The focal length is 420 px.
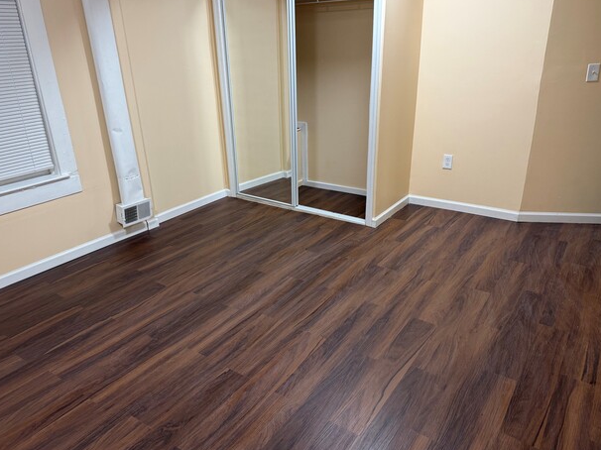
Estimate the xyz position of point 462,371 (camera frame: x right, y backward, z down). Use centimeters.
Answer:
(75, -198, 68)

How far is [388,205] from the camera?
369 centimetres

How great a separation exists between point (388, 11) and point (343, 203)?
5.72 feet

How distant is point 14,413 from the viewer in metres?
1.82

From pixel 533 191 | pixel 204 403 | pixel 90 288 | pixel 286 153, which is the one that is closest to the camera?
pixel 204 403

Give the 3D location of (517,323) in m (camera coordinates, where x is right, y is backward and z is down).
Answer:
(1.17, -2.29, 0.53)

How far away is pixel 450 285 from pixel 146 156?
8.23ft

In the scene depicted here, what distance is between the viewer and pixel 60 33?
270 cm

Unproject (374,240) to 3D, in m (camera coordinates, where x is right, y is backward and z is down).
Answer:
(0.57, -3.30, 0.12)

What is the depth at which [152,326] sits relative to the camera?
7.72ft

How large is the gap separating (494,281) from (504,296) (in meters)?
0.19

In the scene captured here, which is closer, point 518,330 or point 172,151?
point 518,330

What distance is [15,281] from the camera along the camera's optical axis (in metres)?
2.79

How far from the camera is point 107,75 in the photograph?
116 inches

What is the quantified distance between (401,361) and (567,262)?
64.4 inches

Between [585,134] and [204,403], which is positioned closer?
[204,403]

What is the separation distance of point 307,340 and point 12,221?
204 cm

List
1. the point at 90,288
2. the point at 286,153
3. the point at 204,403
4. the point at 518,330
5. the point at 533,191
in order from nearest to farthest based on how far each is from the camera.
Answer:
the point at 204,403, the point at 518,330, the point at 90,288, the point at 533,191, the point at 286,153

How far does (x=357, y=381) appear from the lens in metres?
1.94

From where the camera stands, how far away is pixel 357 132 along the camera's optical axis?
13.6ft

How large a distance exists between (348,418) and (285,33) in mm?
3497

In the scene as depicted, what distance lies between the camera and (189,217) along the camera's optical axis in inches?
151

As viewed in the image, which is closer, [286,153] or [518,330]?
[518,330]
